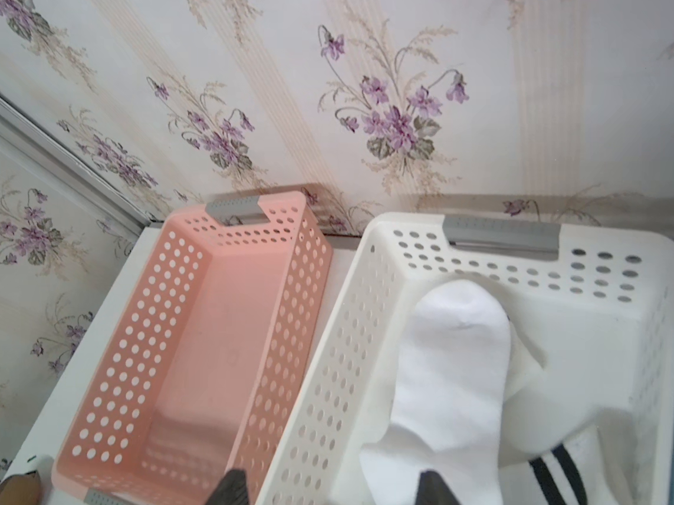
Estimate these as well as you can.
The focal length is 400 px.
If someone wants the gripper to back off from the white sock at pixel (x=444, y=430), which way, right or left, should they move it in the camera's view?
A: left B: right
A: left
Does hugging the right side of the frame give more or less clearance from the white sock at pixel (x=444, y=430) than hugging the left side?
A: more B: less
B: less
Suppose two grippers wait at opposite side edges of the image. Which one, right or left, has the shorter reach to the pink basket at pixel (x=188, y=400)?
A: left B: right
A: left
